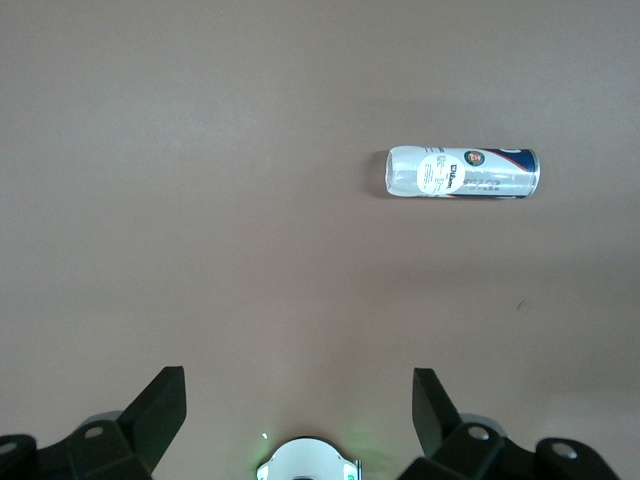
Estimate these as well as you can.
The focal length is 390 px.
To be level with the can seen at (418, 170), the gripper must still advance 39.7 cm.
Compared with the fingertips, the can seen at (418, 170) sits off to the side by 14.4 cm right.
